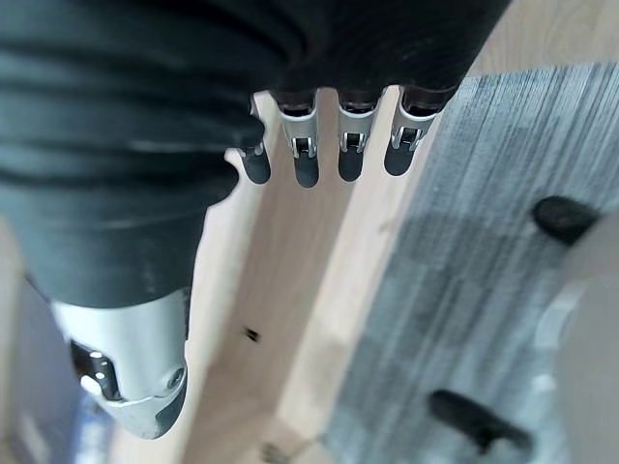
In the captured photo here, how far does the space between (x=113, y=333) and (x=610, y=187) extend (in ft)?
2.24

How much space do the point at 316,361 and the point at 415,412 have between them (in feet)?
0.72

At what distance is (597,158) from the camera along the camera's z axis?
1.578 ft

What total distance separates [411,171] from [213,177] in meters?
0.61

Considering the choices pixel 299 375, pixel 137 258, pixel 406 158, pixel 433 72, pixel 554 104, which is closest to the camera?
pixel 137 258

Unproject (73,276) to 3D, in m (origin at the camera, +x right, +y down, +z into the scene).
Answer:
(-0.038, 0.005, 0.054)

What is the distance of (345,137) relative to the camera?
0.16 meters

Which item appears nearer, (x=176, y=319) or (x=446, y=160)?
(x=176, y=319)

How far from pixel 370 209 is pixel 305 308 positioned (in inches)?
10.39

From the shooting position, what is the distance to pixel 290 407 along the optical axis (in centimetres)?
71.4

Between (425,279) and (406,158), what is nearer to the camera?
(406,158)

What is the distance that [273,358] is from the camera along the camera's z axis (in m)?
0.74

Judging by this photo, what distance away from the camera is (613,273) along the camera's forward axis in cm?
24.4

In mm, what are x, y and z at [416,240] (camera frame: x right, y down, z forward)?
(252, -13, 626)

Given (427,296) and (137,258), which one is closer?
(137,258)

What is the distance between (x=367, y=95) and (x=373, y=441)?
2.461 ft

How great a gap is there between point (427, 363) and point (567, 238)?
0.33 meters

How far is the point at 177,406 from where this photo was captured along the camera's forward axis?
8.5 centimetres

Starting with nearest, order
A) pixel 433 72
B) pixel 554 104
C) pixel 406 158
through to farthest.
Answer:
1. pixel 433 72
2. pixel 406 158
3. pixel 554 104

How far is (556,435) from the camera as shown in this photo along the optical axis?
504 millimetres

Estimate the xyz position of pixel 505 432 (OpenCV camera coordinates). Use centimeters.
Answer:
(37.7, 32.9, 54.1)

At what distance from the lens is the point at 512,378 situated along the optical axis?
21.17 inches

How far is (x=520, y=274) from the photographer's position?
533 millimetres
